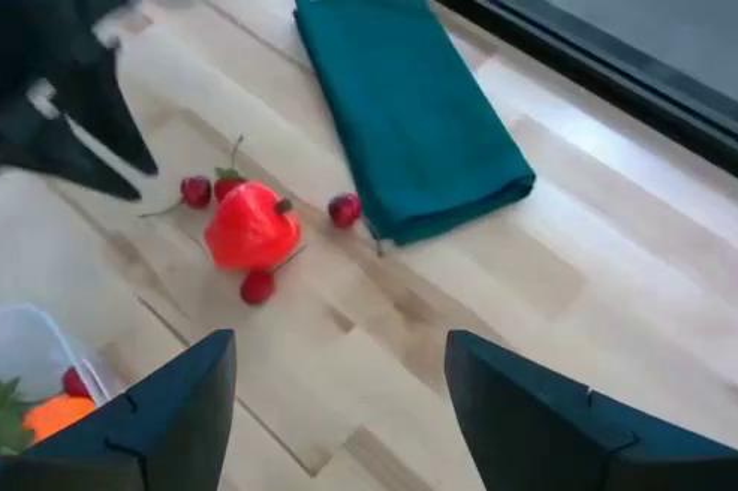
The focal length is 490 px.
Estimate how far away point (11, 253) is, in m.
0.35
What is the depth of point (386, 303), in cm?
32.5
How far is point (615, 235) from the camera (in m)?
0.34
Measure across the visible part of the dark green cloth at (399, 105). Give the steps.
True size ≈ 11.8 cm
Endpoints: (337, 128), (474, 79)
Size in the image = √((474 - 337)² + (128 - 79)²) = 145 px
